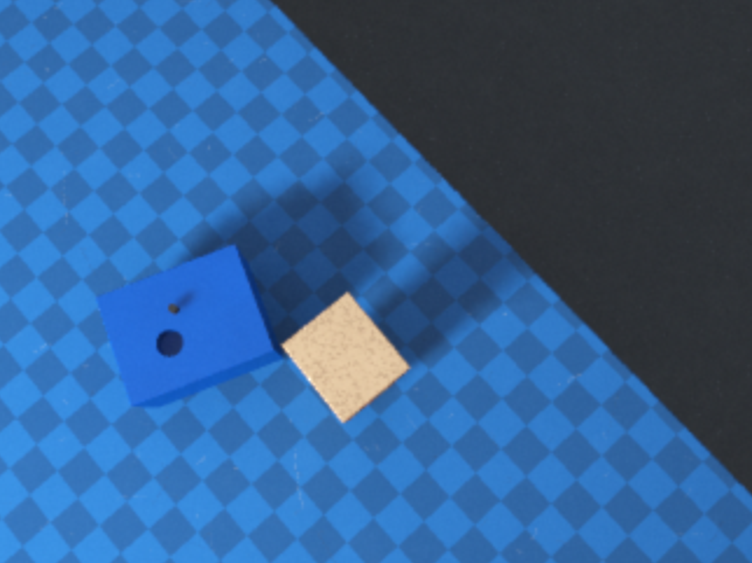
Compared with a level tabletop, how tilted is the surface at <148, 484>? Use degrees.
0 degrees
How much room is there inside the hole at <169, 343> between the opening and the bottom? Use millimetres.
15 millimeters
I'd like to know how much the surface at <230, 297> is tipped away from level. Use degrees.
0 degrees
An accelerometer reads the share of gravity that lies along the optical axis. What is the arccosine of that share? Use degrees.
12 degrees
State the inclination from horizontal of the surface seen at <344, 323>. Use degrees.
0 degrees
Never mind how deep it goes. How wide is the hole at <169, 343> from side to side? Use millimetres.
21 millimeters
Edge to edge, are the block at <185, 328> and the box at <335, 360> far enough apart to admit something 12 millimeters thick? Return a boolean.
True
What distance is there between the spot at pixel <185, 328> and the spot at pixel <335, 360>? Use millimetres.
168 millimeters
